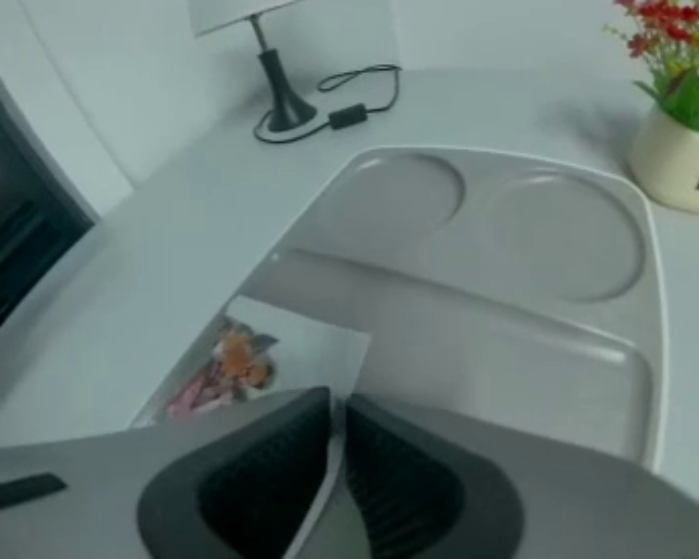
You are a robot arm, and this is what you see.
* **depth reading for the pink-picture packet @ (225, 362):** 5.0 inches
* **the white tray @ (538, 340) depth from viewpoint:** 4.3 inches
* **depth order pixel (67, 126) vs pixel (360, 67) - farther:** Pixel (360, 67)
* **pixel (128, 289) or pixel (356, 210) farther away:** Pixel (128, 289)
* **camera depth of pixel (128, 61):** 17.0 inches
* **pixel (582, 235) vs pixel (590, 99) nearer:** Pixel (582, 235)
